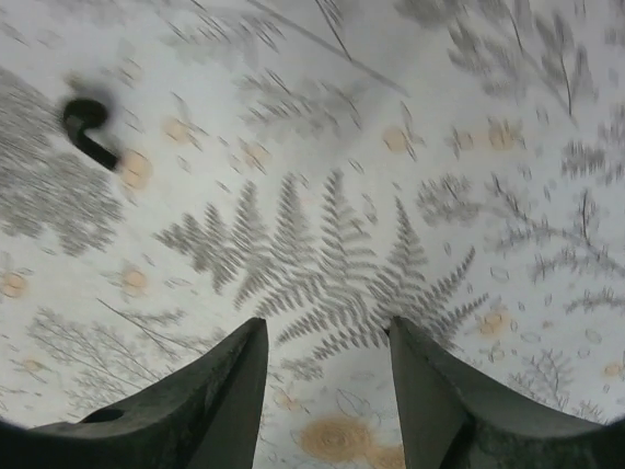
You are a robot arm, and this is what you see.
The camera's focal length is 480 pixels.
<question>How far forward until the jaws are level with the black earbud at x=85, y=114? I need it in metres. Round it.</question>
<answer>0.08 metres.</answer>
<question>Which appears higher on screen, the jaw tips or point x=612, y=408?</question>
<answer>The jaw tips.</answer>
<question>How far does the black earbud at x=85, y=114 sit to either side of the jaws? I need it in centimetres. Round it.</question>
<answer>Left by 9 centimetres.</answer>
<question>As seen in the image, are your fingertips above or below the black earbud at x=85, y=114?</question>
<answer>Below.</answer>
